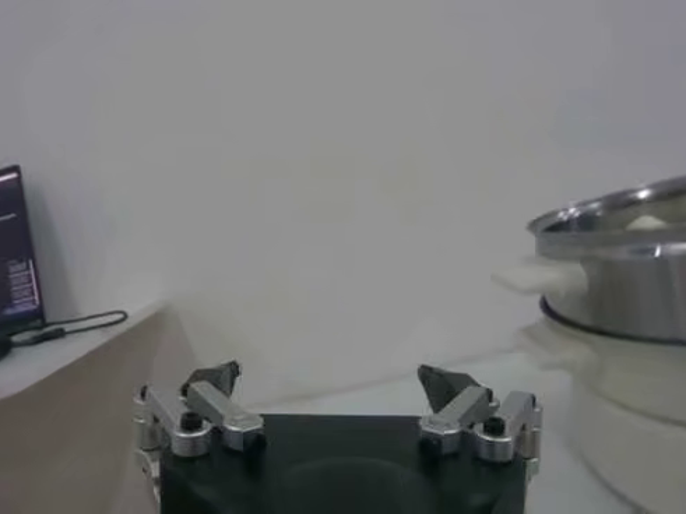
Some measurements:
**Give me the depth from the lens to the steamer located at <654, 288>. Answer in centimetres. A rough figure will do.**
~29 centimetres

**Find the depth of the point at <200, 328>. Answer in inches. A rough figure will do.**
~28 inches

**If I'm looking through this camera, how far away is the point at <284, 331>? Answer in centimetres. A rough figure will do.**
~72 centimetres

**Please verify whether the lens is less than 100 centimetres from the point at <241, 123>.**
Yep

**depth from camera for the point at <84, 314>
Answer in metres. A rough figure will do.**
~0.73 metres

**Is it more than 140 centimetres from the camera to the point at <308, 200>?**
Nope

